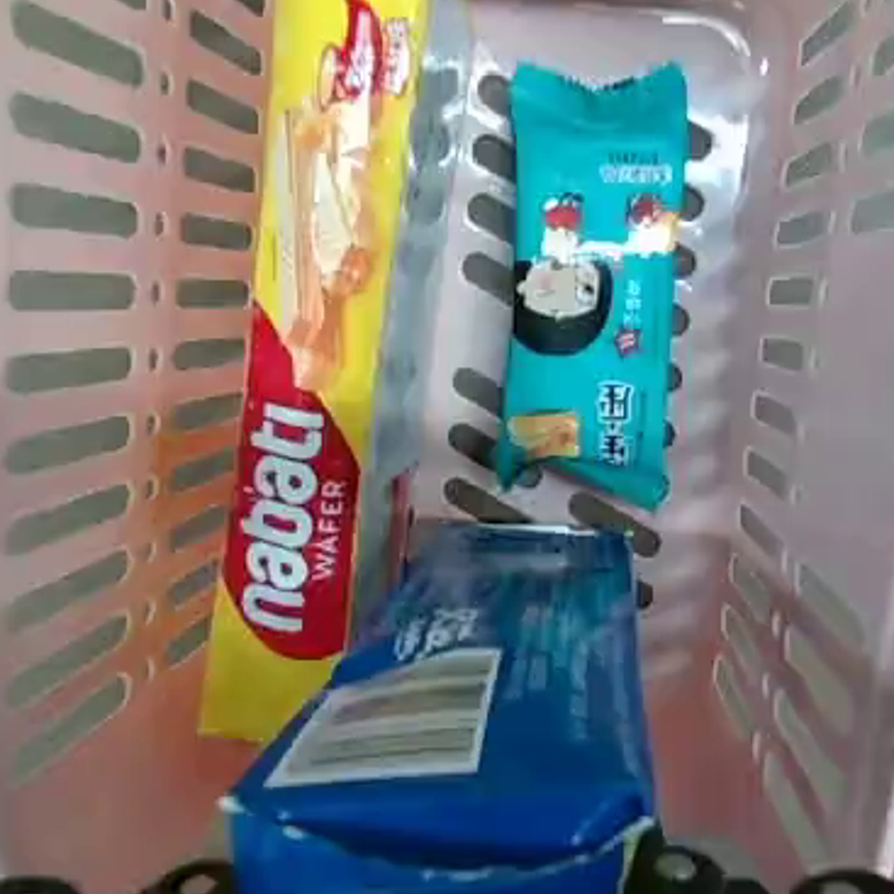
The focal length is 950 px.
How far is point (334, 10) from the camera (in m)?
0.20
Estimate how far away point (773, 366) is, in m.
0.27
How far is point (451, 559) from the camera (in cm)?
22.9
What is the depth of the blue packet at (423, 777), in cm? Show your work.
True span: about 5.2 cm
Opposite edges: (236, 787), (650, 767)
Span in pixels = sqrt((650 - 236)^2 + (787 - 767)^2) = 414 px
Distance = focal length * true span / span in pixels = 950 * 5.2 / 414 = 11.9 cm
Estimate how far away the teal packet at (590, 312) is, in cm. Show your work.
True span: about 11.1 cm
Opposite edges: (583, 480), (601, 88)
Span in pixels = sqrt((601 - 583)^2 + (480 - 88)^2) = 392 px
Distance = focal length * true span / span in pixels = 950 * 11.1 / 392 = 26.9 cm
